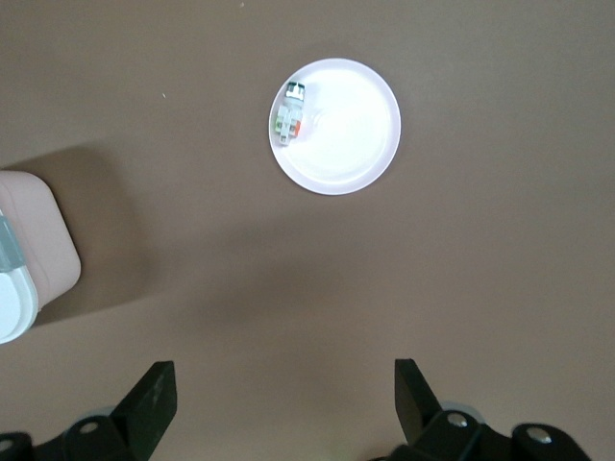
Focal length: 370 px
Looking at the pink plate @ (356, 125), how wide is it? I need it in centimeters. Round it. 19 cm
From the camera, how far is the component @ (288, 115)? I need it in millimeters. 500 mm
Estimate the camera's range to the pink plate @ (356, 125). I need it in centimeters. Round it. 53 cm
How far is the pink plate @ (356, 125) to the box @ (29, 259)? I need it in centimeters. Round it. 47 cm
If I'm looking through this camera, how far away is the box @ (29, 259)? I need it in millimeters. 474 mm
